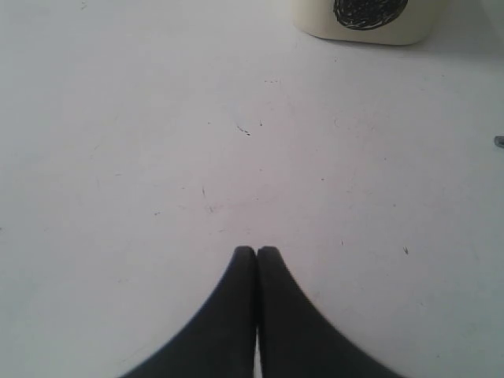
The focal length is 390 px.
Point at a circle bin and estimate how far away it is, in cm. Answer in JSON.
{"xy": [373, 21], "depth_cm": 37.9}
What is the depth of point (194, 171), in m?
0.281
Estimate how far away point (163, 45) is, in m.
0.387
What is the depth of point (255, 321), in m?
0.094
